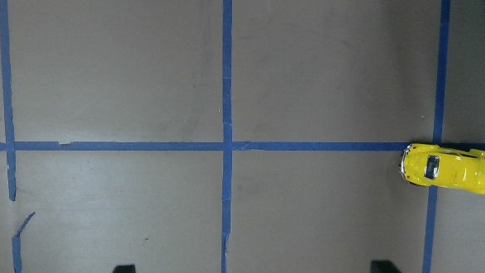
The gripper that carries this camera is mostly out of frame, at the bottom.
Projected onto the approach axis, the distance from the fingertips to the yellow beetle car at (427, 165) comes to 26.3 centimetres.
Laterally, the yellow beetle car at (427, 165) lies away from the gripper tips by 21.1 centimetres to the right.
